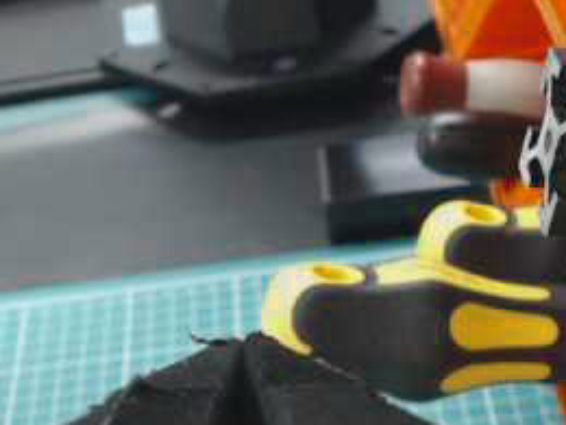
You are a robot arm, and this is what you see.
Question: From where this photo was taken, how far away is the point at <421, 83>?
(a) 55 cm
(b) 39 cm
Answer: b

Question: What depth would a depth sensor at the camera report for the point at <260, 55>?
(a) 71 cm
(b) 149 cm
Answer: a

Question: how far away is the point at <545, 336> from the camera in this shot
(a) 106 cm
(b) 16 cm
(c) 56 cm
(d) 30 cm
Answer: d

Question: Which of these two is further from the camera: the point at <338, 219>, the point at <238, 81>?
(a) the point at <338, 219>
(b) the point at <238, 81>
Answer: b

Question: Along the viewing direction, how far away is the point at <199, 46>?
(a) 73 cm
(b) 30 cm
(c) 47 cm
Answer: a

